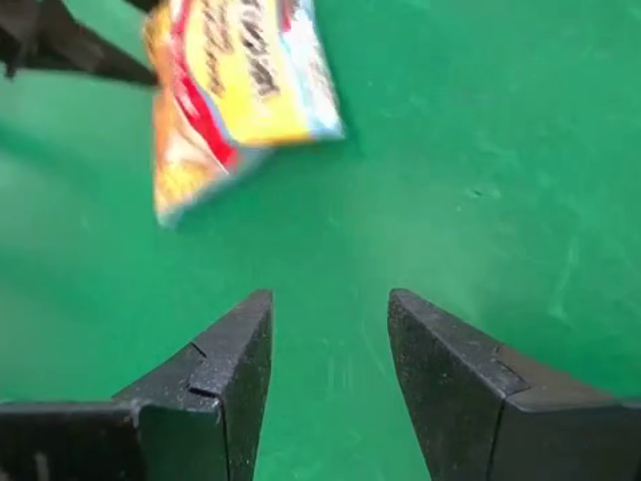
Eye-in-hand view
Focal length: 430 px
Measured from the camera, the farther of the point at column 150, row 311 and the point at column 549, row 217 is the point at column 150, row 311.
In this photo, of the point at column 349, row 114 and the point at column 322, row 460, the one closer to the camera is the point at column 322, row 460.
Between the point at column 322, row 460 and the point at column 150, row 311, the distance is 13.4 centimeters.
Taking depth into account, the point at column 533, row 104 and the point at column 630, row 384 are 10.3 centimeters apart.
The photo places the point at column 630, row 384 at a depth of 13.9 centimeters.
The segment joining the point at column 349, row 114 and the point at column 549, row 217 has a length of 10.1 centimeters.
Measured from the camera, the point at column 64, row 43 is 22.5 centimeters away.
In camera coordinates, the point at column 533, row 104 has a depth of 17.1 centimeters.
